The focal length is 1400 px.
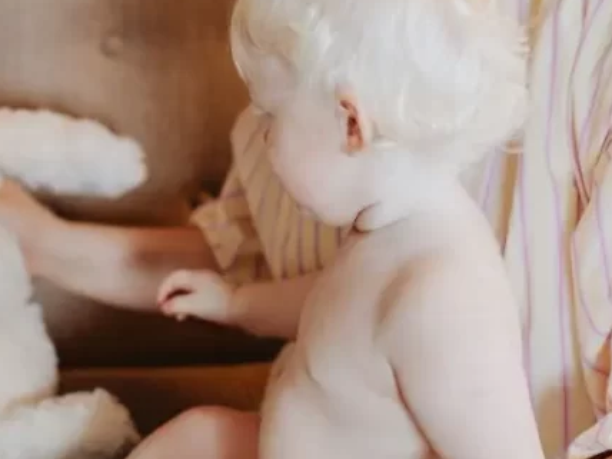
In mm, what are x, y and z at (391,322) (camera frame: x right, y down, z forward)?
(51, 56, 855)

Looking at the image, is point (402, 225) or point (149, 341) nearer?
point (402, 225)

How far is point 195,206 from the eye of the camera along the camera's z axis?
57.2 inches

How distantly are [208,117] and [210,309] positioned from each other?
320mm

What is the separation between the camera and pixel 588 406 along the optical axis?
39.9 inches

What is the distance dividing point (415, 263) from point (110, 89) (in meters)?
0.64

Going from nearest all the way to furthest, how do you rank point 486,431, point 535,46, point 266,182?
point 486,431 → point 535,46 → point 266,182

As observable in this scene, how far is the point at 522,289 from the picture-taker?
3.34 ft

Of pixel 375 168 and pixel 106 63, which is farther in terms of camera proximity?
pixel 106 63

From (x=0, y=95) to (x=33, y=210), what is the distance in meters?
0.15

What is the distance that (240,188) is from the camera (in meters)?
1.32

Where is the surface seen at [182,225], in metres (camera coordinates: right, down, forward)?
(-0.13, 0.00, 1.45)

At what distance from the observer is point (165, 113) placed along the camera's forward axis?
143 centimetres

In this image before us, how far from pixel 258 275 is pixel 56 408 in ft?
0.73

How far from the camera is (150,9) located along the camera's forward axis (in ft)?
4.66

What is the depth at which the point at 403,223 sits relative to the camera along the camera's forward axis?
0.88 m

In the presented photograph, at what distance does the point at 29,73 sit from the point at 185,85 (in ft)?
0.52

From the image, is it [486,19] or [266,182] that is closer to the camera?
[486,19]

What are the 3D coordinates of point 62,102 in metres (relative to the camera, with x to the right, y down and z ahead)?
(-0.25, -0.13, 1.41)

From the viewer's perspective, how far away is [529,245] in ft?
3.35

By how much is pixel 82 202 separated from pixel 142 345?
6.5 inches

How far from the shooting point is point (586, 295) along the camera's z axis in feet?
3.18

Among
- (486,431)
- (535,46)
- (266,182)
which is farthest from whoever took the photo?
(266,182)
